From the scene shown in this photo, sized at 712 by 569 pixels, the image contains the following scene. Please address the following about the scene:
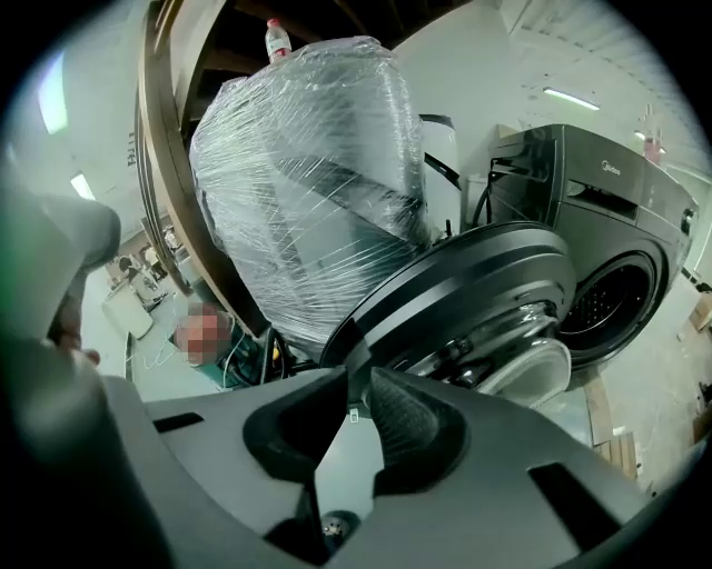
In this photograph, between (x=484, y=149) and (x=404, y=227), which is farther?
(x=484, y=149)

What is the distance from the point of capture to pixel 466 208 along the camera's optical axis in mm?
1011

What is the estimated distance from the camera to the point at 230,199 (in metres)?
0.342

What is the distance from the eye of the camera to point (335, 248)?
35.6 cm

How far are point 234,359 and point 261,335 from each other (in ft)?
1.585

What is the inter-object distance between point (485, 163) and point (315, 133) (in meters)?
1.595

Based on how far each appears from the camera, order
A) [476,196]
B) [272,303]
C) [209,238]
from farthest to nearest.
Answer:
[476,196]
[209,238]
[272,303]

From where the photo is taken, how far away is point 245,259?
1.526 ft

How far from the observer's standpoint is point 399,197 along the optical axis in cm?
31.2

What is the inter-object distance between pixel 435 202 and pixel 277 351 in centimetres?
125.4

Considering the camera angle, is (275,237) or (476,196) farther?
(476,196)

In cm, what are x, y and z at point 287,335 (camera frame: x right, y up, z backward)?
(-30.6, -21.0, -67.9)

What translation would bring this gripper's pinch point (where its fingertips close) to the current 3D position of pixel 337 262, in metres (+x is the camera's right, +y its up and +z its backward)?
(-0.040, 0.106, -0.268)

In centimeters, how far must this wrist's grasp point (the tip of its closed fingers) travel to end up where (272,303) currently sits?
54.7

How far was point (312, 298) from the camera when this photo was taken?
1.512 ft

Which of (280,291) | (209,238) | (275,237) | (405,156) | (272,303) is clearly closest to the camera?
(405,156)

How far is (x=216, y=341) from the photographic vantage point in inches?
22.06

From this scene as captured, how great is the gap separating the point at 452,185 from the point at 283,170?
101.7cm

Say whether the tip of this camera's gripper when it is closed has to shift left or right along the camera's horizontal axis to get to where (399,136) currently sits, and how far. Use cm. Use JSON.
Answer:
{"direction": "right", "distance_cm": 8.9}

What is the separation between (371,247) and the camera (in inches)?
13.56

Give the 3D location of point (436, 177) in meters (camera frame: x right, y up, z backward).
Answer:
(0.467, 0.656, -0.852)

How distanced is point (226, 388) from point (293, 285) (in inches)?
26.82

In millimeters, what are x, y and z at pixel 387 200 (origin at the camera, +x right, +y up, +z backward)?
(57, 169, -308)

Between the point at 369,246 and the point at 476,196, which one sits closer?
the point at 369,246

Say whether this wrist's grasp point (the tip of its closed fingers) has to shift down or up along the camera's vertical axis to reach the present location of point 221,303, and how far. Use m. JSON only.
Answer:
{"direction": "down", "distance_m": 0.053}

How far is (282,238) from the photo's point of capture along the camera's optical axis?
368 mm

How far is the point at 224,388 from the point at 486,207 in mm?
1461
